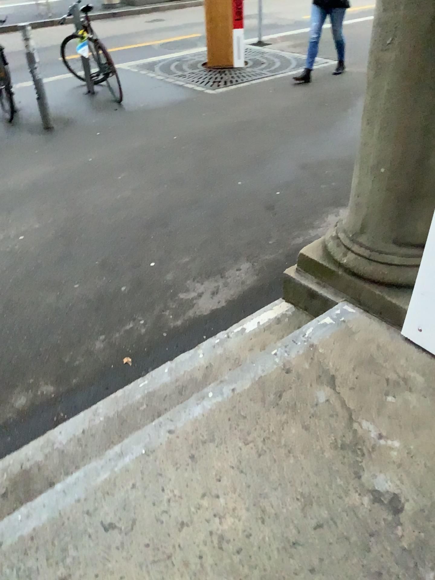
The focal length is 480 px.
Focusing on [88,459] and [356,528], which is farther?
[88,459]

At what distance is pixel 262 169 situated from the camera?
381 cm

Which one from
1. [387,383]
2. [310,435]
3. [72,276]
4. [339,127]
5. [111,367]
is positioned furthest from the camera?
[339,127]

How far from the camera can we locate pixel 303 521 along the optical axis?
4.19 ft

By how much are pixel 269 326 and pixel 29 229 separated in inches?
74.2

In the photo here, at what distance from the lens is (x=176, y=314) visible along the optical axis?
2.35 meters

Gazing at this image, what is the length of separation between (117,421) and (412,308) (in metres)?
1.16

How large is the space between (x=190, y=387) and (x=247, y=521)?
68 cm

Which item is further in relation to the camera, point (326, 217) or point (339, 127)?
point (339, 127)

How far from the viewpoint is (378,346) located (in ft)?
5.84

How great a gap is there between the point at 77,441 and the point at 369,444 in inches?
39.5

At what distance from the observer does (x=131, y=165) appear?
4.04 metres

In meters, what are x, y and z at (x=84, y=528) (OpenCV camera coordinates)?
(-0.36, 0.66, 1.30)

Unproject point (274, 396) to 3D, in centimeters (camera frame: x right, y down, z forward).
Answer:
(20, 38, 163)

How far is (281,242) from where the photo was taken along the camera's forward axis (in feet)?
9.45

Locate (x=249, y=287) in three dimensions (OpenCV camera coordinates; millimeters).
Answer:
(171, 21, 2498)

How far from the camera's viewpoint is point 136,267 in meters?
2.72

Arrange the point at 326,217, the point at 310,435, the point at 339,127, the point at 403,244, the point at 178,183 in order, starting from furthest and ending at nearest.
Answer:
the point at 339,127 → the point at 178,183 → the point at 326,217 → the point at 403,244 → the point at 310,435

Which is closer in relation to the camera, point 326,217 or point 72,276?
point 72,276

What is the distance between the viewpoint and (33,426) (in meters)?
1.81

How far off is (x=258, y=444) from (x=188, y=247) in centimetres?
161

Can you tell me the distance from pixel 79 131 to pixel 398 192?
403cm

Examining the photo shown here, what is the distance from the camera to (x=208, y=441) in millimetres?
1493
